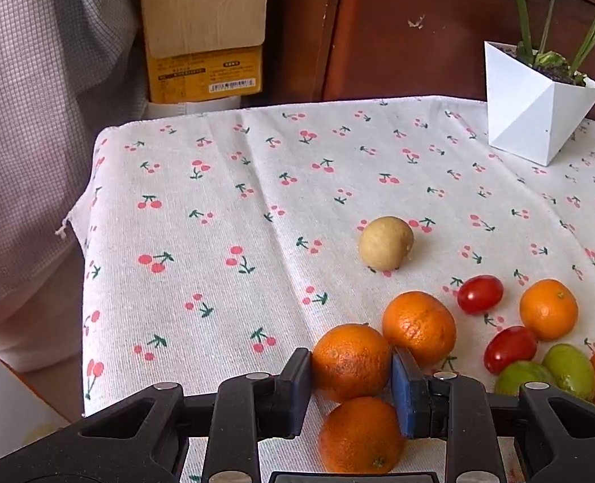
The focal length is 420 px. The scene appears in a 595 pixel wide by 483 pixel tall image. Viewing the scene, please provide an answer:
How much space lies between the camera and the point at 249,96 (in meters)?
0.482

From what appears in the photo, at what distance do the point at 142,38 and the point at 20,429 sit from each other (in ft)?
1.298

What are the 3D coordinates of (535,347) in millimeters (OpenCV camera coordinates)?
(110, 50, 170)

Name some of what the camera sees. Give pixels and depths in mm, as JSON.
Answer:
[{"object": "orange", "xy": [349, 362], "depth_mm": 137}, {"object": "cardboard box", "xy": [204, 20], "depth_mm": 372}, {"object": "wooden cabinet", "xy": [438, 7], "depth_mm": 292}]

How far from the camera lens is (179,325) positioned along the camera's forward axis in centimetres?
17.7

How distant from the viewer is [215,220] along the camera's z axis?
226 millimetres

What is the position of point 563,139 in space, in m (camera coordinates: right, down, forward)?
(0.226, -0.092, 0.306)

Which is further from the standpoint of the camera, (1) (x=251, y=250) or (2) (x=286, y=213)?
(2) (x=286, y=213)

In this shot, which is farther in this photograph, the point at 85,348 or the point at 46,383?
the point at 46,383

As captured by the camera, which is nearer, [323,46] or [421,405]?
[421,405]

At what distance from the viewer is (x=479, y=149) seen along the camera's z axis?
1.062 feet

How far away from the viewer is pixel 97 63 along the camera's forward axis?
13.69 inches

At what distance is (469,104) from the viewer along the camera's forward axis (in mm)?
365

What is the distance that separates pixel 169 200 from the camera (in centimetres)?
23.3

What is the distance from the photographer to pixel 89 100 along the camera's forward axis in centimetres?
36.7

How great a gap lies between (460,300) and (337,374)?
0.090 metres

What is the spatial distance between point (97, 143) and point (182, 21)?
164 millimetres

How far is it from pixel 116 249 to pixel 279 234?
87 mm
